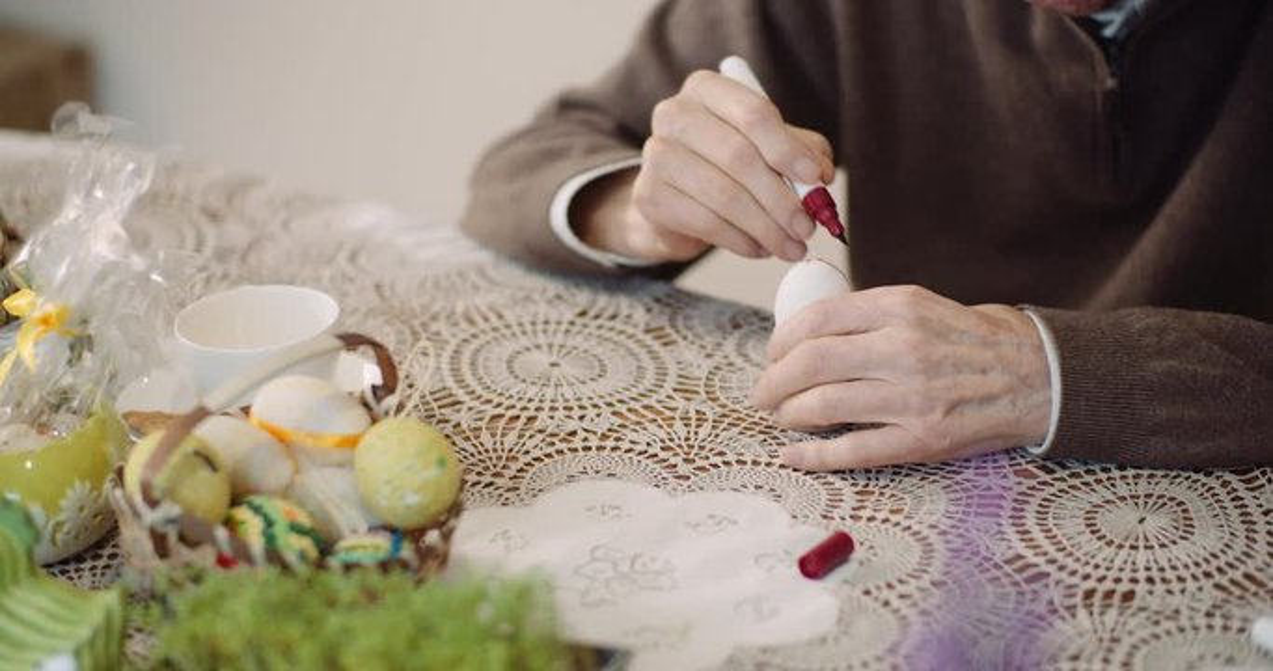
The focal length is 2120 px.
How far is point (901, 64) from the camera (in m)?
1.611
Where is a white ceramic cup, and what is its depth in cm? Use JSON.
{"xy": [252, 332], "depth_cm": 124.4}
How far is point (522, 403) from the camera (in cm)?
128.4
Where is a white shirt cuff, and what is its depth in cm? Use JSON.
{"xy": [1052, 377], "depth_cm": 122.0}
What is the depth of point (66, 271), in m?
1.123
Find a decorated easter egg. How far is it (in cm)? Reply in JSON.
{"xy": [310, 418], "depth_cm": 108.9}
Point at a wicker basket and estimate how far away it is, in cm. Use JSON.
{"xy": [217, 543], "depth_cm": 102.3}
